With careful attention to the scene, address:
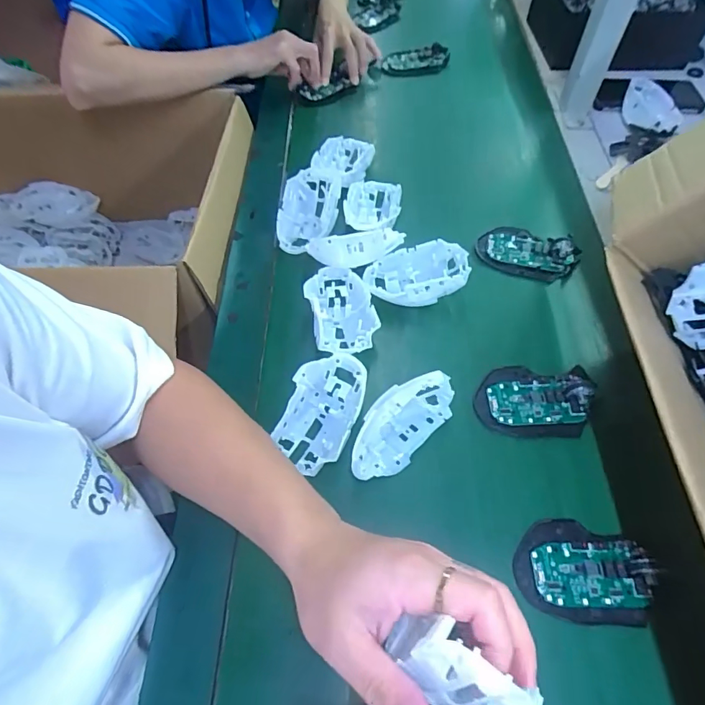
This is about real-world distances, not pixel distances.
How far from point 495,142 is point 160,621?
0.751 meters

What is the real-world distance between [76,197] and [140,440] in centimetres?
60.8

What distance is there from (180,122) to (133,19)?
0.437 feet

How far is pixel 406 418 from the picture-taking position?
42.6cm

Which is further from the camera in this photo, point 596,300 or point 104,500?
point 596,300

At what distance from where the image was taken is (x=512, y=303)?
1.702ft

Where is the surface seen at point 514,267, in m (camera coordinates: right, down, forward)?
(0.192, -0.100, 0.540)

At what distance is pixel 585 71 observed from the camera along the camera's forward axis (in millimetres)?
660

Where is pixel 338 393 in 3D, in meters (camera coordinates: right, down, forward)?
(-0.013, 0.039, 0.438)

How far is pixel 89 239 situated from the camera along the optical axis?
32.12 inches

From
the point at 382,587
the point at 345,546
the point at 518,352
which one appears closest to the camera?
the point at 382,587

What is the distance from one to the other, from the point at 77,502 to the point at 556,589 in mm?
353

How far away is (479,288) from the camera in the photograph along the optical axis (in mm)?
530

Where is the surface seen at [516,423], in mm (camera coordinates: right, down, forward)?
(156, 67, 434)

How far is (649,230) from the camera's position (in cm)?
36.5

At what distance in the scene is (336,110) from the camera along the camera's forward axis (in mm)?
729

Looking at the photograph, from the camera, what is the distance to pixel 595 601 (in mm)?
355

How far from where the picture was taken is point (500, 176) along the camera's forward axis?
708mm

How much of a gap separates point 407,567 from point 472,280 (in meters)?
0.369

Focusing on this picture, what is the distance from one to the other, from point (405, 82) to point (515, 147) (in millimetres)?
211

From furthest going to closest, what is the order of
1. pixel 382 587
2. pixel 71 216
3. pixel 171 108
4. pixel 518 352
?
pixel 71 216 > pixel 171 108 > pixel 518 352 > pixel 382 587

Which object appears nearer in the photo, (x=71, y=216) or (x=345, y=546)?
(x=345, y=546)

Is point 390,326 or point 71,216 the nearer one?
point 390,326
